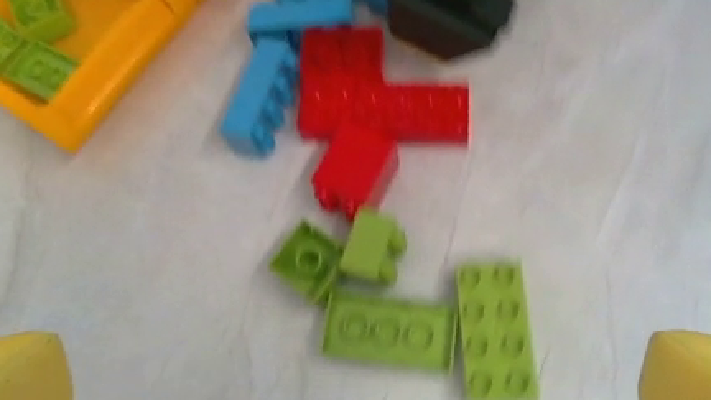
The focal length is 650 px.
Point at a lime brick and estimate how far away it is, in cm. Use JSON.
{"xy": [41, 17], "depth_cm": 42.2}
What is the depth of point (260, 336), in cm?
33.1
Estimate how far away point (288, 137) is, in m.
0.381
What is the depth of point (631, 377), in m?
0.298
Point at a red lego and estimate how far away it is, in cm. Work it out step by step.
Location: (353, 176)
Edges: (336, 209), (375, 132)
Size in the image = sqrt((375 - 336)^2 + (209 - 132)^2) = 86 px
True size: about 4.4 cm
Distance = focal length * true size / size in the image = 650 * 4.4 / 86 = 33.3 cm
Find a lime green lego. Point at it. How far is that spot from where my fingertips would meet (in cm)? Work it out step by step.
Where the fingertips would meet: pixel (354, 366), depth: about 9.3 cm
Lime green lego: pixel (492, 302), depth: about 30.4 cm
Forward = object depth - fingertip depth = 30.4 - 9.3 = 21.1 cm
Right of the fingertips: about 6.7 cm
Down from the fingertips: about 4.9 cm
Straight-line distance = sqrt(forward^2 + right^2 + down^2) = sqrt(21.1^2 + 6.7^2 + 4.9^2) = 22.7 cm
